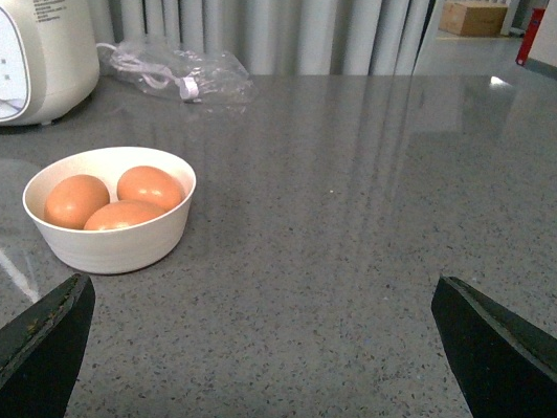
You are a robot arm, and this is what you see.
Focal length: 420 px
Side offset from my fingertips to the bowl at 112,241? It comes to 2.9 in left.
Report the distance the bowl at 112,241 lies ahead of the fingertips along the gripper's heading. Close to 4.9 in.
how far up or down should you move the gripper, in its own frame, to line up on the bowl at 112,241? Move the gripper 3.1 in down.
